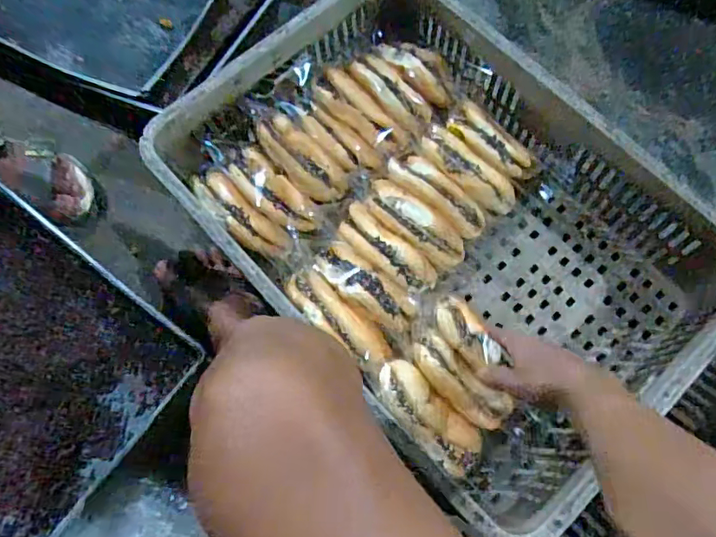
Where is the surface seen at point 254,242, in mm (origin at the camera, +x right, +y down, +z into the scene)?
(-124, -31, 671)

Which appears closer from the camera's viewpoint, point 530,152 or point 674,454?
point 674,454

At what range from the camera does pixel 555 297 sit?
0.70 meters

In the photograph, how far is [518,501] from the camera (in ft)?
2.06

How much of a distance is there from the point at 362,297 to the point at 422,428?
0.16 meters

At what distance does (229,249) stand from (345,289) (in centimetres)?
13.8

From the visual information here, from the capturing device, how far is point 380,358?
0.63m

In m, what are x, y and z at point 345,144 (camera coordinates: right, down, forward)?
(-0.015, -0.159, 0.705)

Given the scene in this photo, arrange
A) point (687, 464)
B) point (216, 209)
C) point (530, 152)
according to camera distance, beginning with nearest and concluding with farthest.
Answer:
point (687, 464) < point (216, 209) < point (530, 152)

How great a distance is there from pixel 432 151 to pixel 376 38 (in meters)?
0.18

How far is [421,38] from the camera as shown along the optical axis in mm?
747

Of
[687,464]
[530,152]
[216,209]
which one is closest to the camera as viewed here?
[687,464]

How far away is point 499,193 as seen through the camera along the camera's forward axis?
0.70m

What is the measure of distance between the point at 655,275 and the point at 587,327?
11.7 centimetres

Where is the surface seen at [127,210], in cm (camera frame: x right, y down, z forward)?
(-31.3, -7.9, 77.4)

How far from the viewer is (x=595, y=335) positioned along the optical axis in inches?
26.82

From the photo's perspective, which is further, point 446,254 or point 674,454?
point 446,254

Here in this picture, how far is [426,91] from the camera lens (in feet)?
2.47

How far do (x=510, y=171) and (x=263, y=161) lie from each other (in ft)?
1.05

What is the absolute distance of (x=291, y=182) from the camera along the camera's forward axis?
2.297ft

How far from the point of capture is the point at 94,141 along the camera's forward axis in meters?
0.80

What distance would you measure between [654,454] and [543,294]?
0.32 meters

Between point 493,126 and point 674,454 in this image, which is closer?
point 674,454
